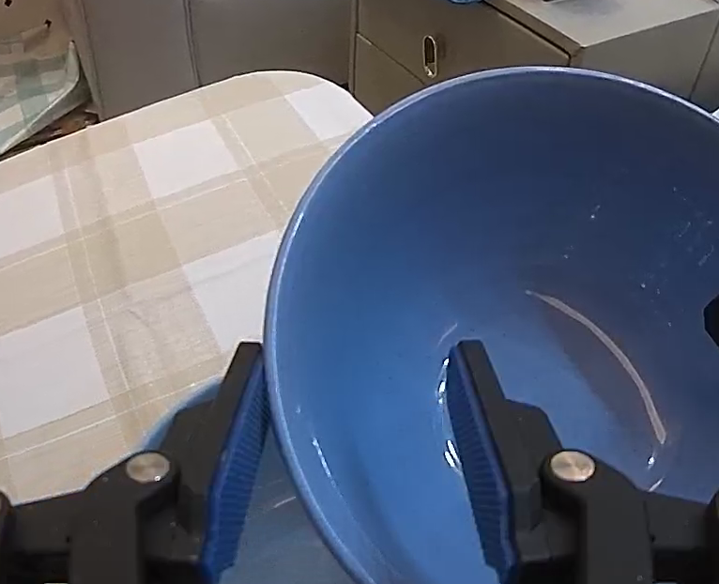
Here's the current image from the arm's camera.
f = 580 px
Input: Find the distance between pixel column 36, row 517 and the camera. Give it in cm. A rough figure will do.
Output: 7cm.
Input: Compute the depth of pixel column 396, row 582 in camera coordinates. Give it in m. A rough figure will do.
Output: 0.10m.
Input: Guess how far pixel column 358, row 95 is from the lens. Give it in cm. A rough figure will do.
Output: 95cm.
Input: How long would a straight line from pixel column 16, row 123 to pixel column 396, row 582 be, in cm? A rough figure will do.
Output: 136cm.
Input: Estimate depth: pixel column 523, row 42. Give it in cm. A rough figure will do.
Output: 57cm.
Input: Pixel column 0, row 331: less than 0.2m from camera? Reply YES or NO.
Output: NO.
